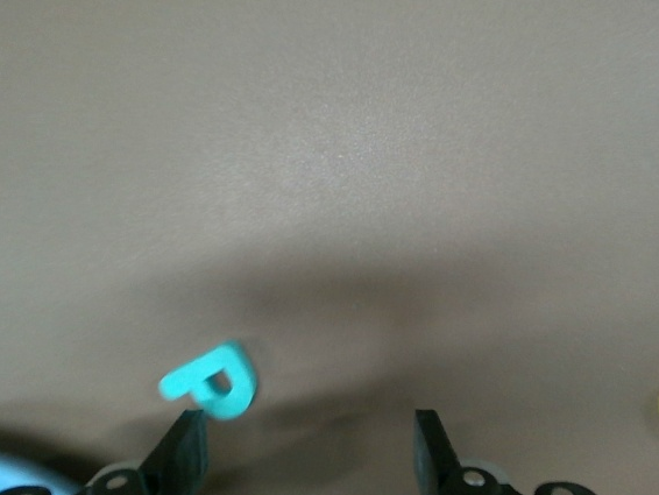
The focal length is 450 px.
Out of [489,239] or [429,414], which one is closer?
[429,414]

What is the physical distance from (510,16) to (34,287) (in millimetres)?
205

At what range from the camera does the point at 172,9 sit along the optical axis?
0.545 ft

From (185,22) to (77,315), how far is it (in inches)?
4.57

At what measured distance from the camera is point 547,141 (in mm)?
169

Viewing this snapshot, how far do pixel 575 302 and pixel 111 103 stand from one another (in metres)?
0.191

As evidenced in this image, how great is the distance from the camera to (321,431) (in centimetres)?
17.4

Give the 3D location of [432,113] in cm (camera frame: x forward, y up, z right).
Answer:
(16.8, 5.0, 3.8)

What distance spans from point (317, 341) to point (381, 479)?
6.1cm

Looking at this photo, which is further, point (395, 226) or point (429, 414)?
point (395, 226)

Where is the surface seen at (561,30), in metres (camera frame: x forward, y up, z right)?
(0.167, 0.081, 0.087)

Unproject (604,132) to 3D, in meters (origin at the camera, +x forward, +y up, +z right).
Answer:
(0.169, 0.044, 0.104)

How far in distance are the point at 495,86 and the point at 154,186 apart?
5.22 inches

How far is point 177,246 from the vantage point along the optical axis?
0.559 ft

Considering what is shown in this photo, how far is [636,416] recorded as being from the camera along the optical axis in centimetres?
17.3

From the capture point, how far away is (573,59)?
16.7 centimetres

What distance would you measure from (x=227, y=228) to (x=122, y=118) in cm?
5.6

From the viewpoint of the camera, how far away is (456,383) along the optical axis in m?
0.173

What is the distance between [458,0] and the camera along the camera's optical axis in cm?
16.6

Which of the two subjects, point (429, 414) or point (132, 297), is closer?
point (429, 414)

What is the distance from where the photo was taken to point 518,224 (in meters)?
0.170
